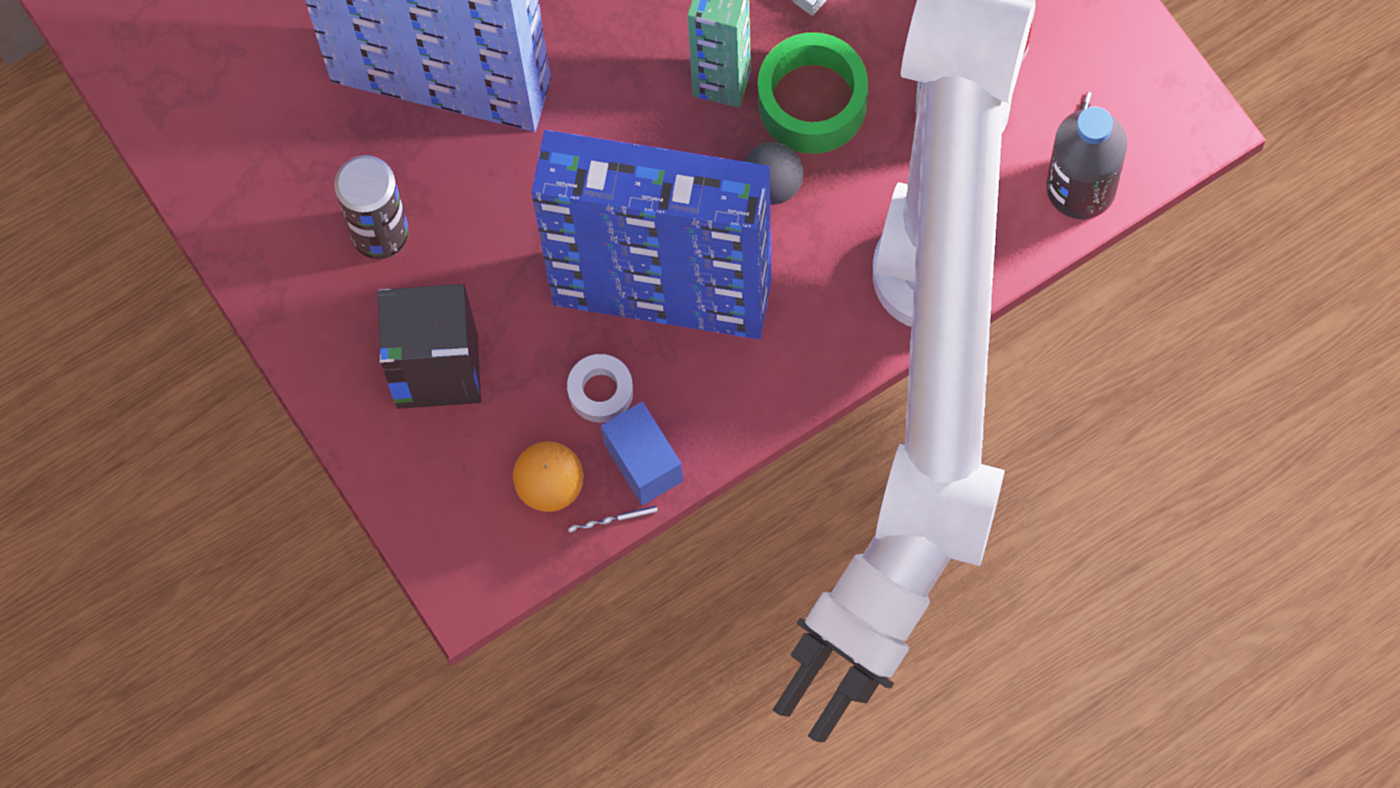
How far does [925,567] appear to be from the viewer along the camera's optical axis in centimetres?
297.4

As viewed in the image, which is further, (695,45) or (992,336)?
(992,336)

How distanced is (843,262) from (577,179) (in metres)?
0.371

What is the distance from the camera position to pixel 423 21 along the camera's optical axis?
3.170 meters

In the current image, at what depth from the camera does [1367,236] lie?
14.115 ft

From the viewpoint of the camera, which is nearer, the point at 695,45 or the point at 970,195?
the point at 970,195

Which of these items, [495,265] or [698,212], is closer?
[698,212]

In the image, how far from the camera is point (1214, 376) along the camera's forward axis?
425.5 cm

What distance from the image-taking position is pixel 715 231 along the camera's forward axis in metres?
3.038

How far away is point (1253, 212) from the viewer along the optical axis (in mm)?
4315

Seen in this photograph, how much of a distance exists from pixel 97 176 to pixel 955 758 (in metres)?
1.238

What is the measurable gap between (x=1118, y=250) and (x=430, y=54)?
1.299 metres

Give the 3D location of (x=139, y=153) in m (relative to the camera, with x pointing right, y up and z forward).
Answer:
(-0.518, 0.222, 3.362)

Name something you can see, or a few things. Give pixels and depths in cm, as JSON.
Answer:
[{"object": "ball", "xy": [780, 169], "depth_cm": 328.4}, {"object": "can", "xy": [372, 207], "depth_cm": 320.0}]

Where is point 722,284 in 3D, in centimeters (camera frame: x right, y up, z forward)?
(2.0, 9.5, 316.5)

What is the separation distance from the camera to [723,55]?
3250 mm

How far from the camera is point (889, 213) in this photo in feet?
10.437

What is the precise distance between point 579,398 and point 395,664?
0.994 metres
